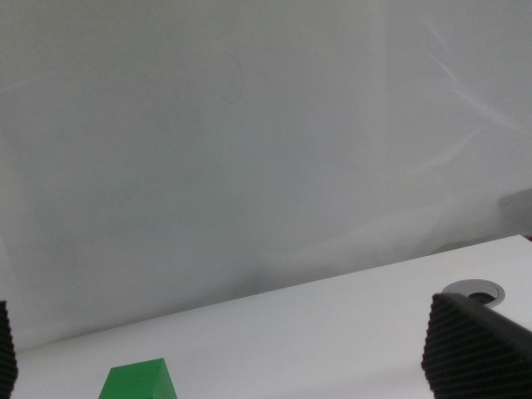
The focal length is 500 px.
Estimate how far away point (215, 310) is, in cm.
59.4
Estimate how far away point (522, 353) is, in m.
0.087
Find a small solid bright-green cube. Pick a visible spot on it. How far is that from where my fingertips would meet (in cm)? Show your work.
Where the fingertips would meet: at (227, 337), depth ≈ 11.9 cm
Small solid bright-green cube: at (139, 380), depth ≈ 41.5 cm
Forward = object depth - fingertip depth = 41.5 - 11.9 = 29.6 cm
Right of the fingertips ≈ -5.5 cm
Down from the fingertips ≈ 11.5 cm
Distance = √(forward² + right² + down²) = √(29.6² + (-5.5)² + 11.5²) = 32.2 cm
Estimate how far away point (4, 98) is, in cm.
55.5
